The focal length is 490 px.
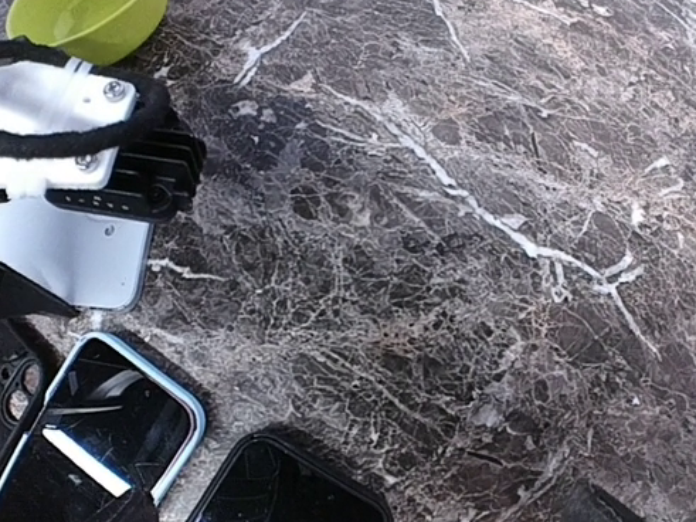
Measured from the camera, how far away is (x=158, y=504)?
0.186 m

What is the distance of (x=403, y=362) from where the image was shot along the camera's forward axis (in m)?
0.212

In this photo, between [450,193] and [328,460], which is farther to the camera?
[450,193]

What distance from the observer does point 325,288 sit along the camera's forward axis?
224mm

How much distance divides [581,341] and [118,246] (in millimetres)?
234

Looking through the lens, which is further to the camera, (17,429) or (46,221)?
(46,221)

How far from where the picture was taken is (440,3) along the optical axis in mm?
283

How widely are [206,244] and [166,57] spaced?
0.135 metres

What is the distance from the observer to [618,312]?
0.708 ft

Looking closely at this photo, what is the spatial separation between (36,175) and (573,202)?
0.784 ft

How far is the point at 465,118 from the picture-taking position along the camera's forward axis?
0.253 metres

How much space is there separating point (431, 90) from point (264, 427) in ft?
0.646

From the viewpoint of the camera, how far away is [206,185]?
0.244m

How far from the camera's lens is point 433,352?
0.213 metres

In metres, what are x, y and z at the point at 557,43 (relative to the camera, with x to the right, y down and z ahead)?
(0.134, -0.141, 0.272)

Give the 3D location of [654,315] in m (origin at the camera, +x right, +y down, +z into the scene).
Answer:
(0.157, 0.027, 0.214)

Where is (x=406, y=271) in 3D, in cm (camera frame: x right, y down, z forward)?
(2.7, 0.5, 22.6)

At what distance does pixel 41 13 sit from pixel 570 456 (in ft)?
1.337

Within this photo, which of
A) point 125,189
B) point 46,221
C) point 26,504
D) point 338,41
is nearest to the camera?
point 125,189

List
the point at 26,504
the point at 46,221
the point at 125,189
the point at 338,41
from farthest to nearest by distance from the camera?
the point at 338,41
the point at 46,221
the point at 26,504
the point at 125,189

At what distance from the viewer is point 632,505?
184 mm

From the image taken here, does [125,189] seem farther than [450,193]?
No

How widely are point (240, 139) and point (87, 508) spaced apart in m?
0.201
